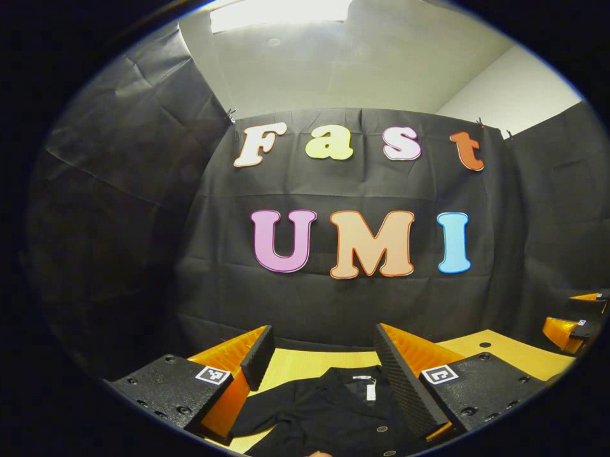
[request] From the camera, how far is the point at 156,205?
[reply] Somewhere near 62.3 centimeters.
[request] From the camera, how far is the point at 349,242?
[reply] Somewhere near 73.0 centimeters.
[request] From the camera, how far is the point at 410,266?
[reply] Somewhere near 66.2 centimeters.
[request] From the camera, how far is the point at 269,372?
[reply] Somewhere near 43.9 centimeters.
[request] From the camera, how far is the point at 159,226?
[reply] Somewhere near 66.4 centimeters.
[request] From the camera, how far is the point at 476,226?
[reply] Somewhere near 61.2 centimeters.
